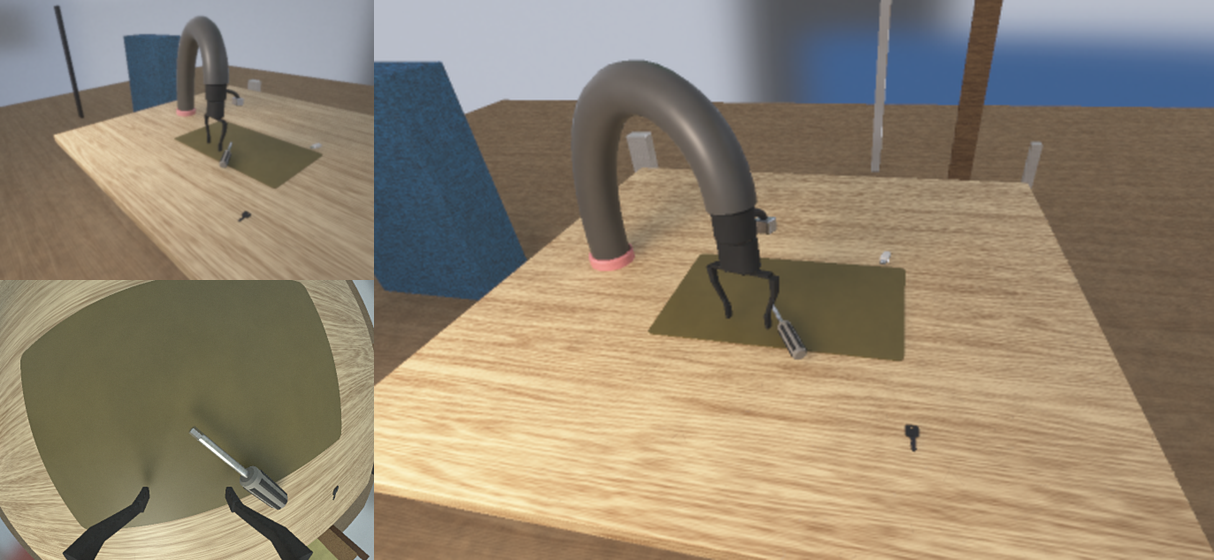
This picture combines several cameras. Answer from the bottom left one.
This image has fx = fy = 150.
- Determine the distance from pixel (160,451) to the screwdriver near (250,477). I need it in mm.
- Somewhere around 89 millimeters.
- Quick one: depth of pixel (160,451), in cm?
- It's roughly 13.9 centimeters from the lens.
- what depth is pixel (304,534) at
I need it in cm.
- 19.9 centimeters from the camera.
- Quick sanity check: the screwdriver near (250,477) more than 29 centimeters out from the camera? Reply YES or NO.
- NO
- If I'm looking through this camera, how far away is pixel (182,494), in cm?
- Close to 14.8 centimeters.
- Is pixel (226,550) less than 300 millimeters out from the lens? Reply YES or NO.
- YES
